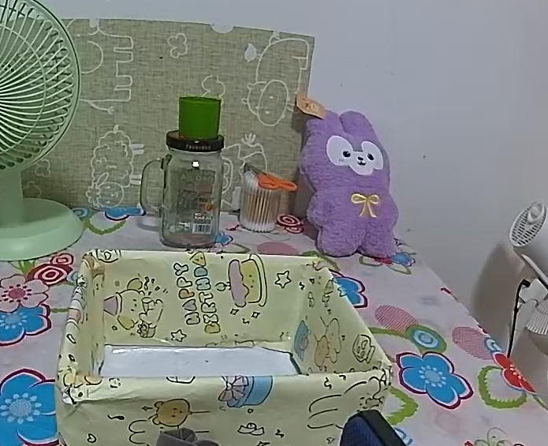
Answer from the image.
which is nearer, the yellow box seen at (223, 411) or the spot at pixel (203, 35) The yellow box seen at (223, 411).
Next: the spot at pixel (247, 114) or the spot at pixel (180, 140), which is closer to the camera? The spot at pixel (180, 140).
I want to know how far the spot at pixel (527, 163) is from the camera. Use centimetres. 88.5 cm.
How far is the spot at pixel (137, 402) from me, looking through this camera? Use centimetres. 23.1 cm.
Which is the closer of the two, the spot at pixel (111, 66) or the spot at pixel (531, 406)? The spot at pixel (531, 406).
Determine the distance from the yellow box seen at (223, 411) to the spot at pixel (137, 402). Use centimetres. 4.9 cm.
